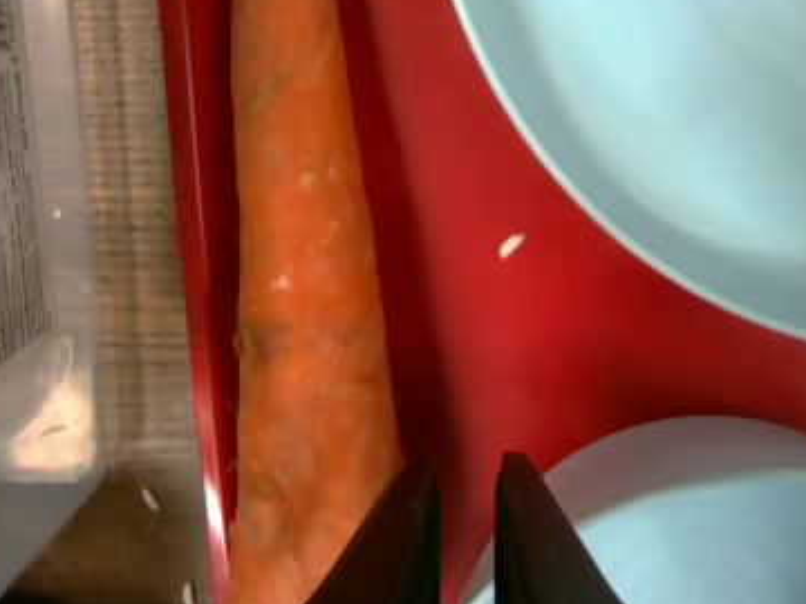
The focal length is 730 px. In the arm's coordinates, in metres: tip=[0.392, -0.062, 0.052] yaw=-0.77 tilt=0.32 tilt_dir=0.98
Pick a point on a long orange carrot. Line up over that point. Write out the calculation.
Long orange carrot: at (321, 461)
Where the gripper would land: (485, 354)
Error right in the image ~ -0.027 m
Error up in the image ~ -0.011 m
Image right, in the arm's axes = (cos(yaw), sin(yaw)) = (cos(-0.77), sin(-0.77)) = (0.718, -0.696)
Image up, in the arm's axes = (-sin(yaw), cos(yaw)) = (0.696, 0.718)
Move = error right * image right + error up * image up = -0.027 * (0.718, -0.696) + (-0.011) * (0.696, 0.718) = (-0.027, 0.011) m
New position = tip + move = (0.392, -0.062) + (-0.027, 0.011) = (0.365, -0.051) m
Length of the move = sqrt((-0.027)**2 + 0.011**2) = 0.029 m
Lined up before the move (within 0.02 m)? 0.029 >= 0.02, so no
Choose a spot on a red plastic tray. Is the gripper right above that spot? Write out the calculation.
Red plastic tray: at (554, 350)
Where the gripper would land: (485, 354)
Error right in the image ~ 0.014 m
Error up in the image ~ 0.001 m
Image right, in the arm's axes = (cos(yaw), sin(yaw)) = (cos(-0.77), sin(-0.77)) = (0.718, -0.696)
Image up, in the arm's axes = (-sin(yaw), cos(yaw)) = (0.696, 0.718)
Move = error right * image right + error up * image up = 0.014 * (0.718, -0.696) + 0.001 * (0.696, 0.718) = (0.011, -0.009) m
New position = tip + move = (0.392, -0.062) + (0.011, -0.009) = (0.403, -0.071) m
Length of the move = sqrt(0.011**2 + (-0.009)**2) = 0.014 m
Lined up (within 0.02 m)? 0.014 < 0.02, so yes
